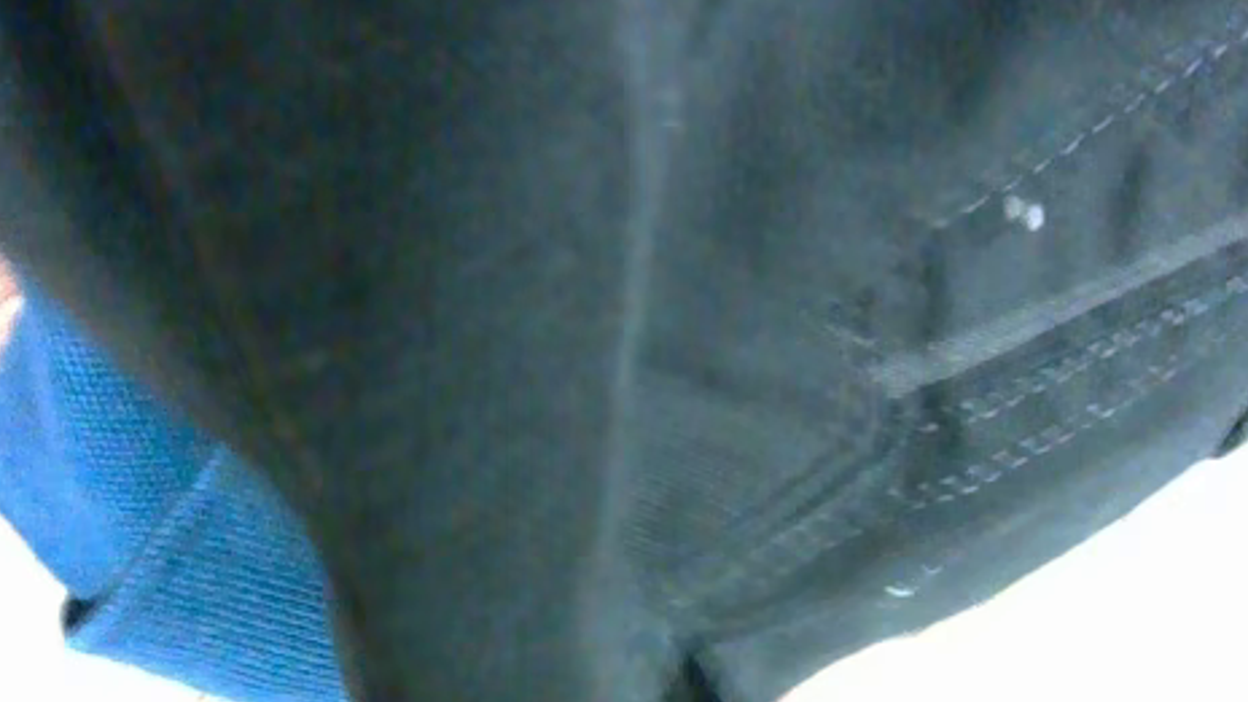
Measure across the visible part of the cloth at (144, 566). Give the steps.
Physical span ≈ 3.1 cm
Edges: (79, 647), (234, 458)
Apparent span = √((234 − 79)² + (647 − 458)²) = 244 px
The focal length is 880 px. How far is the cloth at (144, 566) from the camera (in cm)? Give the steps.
Distance from the camera = focal length × physical span ÷ apparent span = 880 × 3.1 ÷ 244 = 11.2 cm
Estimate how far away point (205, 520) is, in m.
0.117
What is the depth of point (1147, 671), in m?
0.233
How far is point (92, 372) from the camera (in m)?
0.115
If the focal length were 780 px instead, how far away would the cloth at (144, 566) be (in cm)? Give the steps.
Distance from the camera = focal length × physical span ÷ apparent span = 780 × 3.1 ÷ 244 = 9.9 cm
